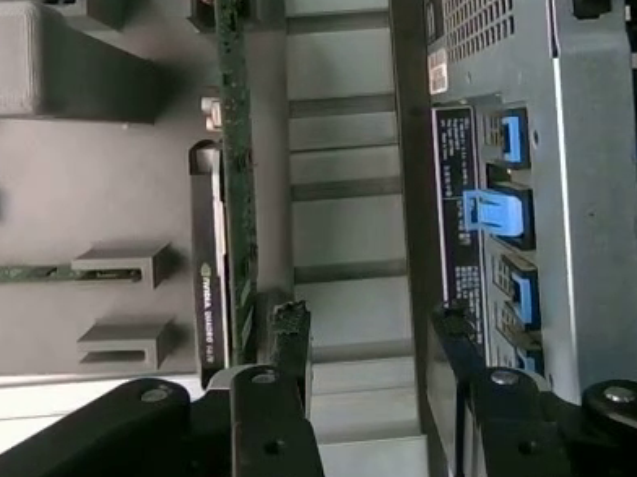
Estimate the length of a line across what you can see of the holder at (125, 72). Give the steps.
Actual size: about 2.8 cm
Edge pixels: (52, 117), (55, 10)
Size in pixels = sqrt((55 - 52)^2 + (117 - 10)^2) = 107 px
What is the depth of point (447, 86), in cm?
25.4
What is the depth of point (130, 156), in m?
0.299
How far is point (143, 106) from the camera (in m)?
0.282
